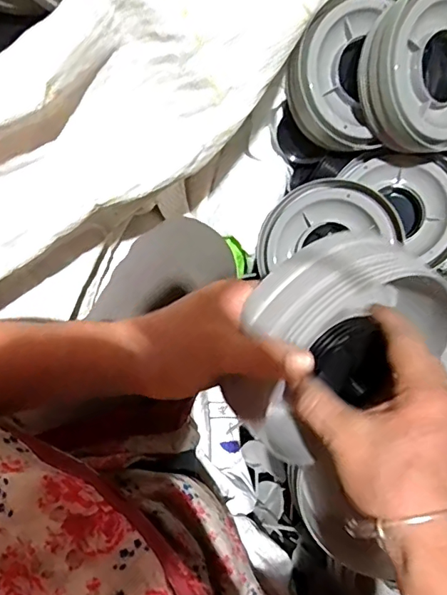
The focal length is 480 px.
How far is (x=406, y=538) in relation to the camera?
0.242m

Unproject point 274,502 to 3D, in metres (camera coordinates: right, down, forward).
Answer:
(0.062, 0.253, 0.576)

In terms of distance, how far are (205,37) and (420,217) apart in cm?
36.0

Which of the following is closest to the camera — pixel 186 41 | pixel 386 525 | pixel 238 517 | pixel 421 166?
pixel 386 525

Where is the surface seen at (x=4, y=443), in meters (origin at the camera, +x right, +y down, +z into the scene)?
(-0.130, 0.087, 0.267)

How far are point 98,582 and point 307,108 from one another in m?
0.524

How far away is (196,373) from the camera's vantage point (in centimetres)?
27.2

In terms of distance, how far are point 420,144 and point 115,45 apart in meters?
0.355

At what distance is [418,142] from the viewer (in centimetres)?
56.1

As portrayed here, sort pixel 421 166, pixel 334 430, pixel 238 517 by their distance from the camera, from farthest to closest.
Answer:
pixel 421 166 > pixel 238 517 > pixel 334 430

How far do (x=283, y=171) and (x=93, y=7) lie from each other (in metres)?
0.369

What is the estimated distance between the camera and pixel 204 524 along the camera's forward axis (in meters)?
0.420

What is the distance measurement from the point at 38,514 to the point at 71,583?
40mm

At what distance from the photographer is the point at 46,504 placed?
9.70 inches

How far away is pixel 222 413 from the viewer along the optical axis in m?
0.573

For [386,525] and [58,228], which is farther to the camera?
[58,228]

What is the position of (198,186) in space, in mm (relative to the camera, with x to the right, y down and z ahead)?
(-35, -146, 657)

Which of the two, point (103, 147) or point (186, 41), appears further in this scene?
point (103, 147)

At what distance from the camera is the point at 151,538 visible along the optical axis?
27.4cm

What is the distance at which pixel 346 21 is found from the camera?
56.2cm

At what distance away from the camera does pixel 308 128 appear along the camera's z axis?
600 mm

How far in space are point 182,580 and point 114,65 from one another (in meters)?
0.365
